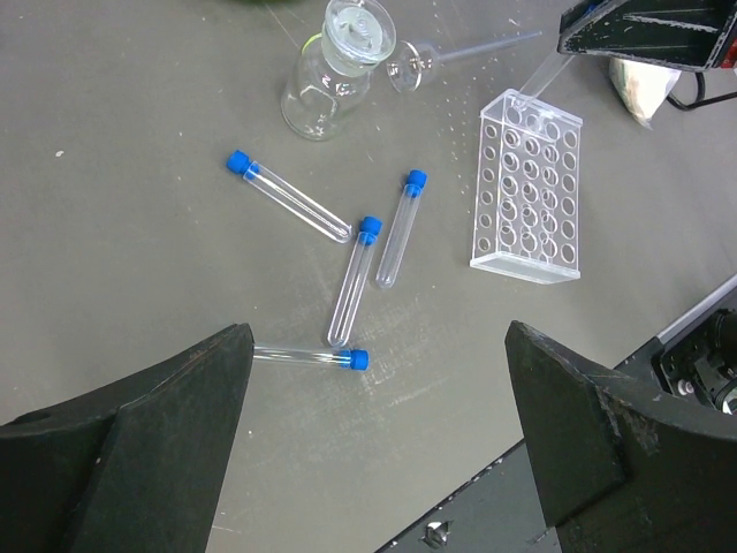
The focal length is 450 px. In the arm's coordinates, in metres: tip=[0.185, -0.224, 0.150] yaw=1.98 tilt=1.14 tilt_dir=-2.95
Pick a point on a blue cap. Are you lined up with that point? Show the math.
Blue cap: at (370, 229)
Going straight down, the gripper lands at: (285, 355)
Error right in the picture ≈ 0.049 m
Error up in the picture ≈ 0.081 m
Picture right, in the arm's axes = (cos(yaw), sin(yaw)) = (cos(1.98), sin(1.98)) = (-0.398, 0.917)
Picture up, in the arm's axes = (-sin(yaw), cos(yaw)) = (-0.917, -0.398)
Move = error right * picture right + error up * picture up = 0.049 * (-0.398, 0.917) + 0.081 * (-0.917, -0.398) = (-0.094, 0.013) m
New position = tip + move = (0.185, -0.224) + (-0.094, 0.013) = (0.091, -0.211) m
Distance to move = sqrt((-0.094)^2 + 0.013^2) = 0.095 m
Lined up (within 0.02 m)? 0.095 >= 0.02, so no
